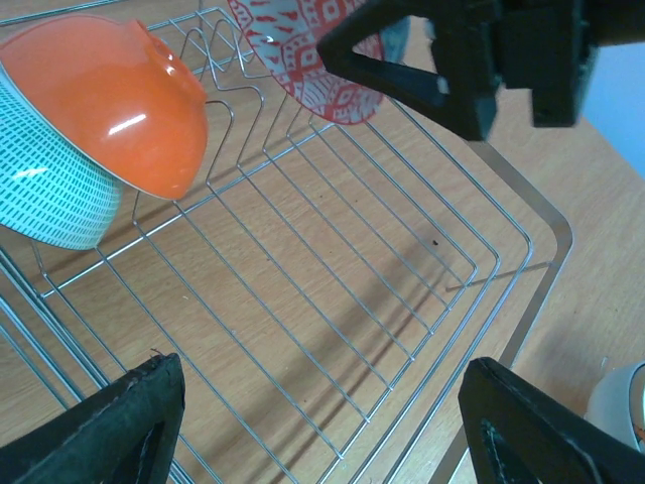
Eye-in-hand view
Which has more distance from the camera: the spot at [569, 45] or the spot at [288, 156]? Tell me briefly.
the spot at [288, 156]

Which has more distance from the camera: the spot at [513, 428] or the spot at [288, 421]? Tell me briefly.
the spot at [288, 421]

Which has more distance from the camera: the spot at [230, 236] or the spot at [458, 280]? Tell me briefly.
the spot at [458, 280]

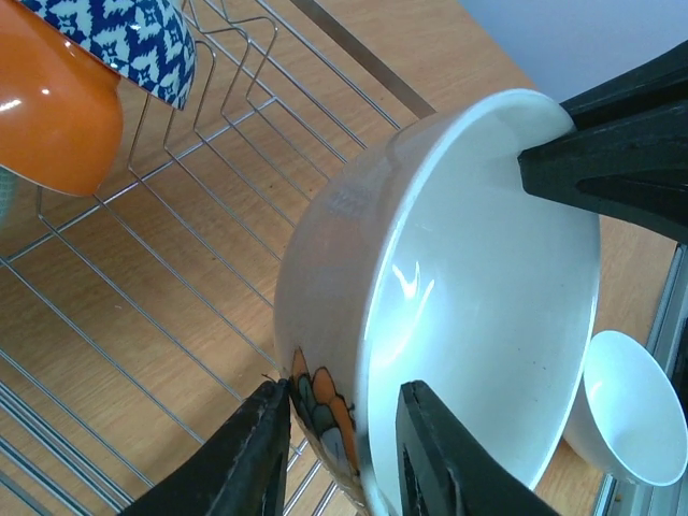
Which has more distance from the camera: the spot at [622, 399] or the spot at [53, 433]? Tell me briefly.
the spot at [622, 399]

Which has more distance from the camera: the spot at [485, 192] or the spot at [383, 220]? Tell me briefly.
the spot at [485, 192]

Which has more distance from the camera: the spot at [614, 374] or the spot at [456, 245]? Tell me briefly.
the spot at [614, 374]

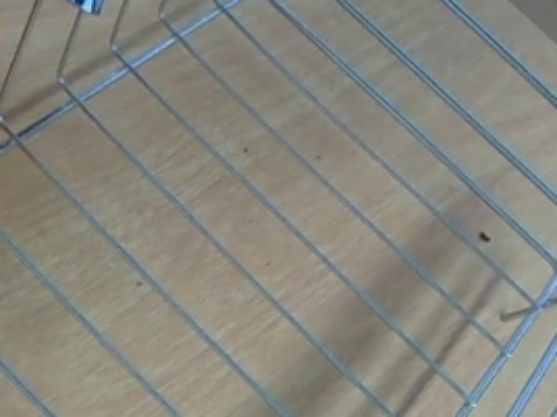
Which has more distance from the camera: the spot at [240, 75] or the spot at [287, 372]? Tell me briefly.
the spot at [240, 75]

Which has more distance from the camera: the spot at [466, 357] or the spot at [466, 67]? Tell me briefly.
the spot at [466, 67]

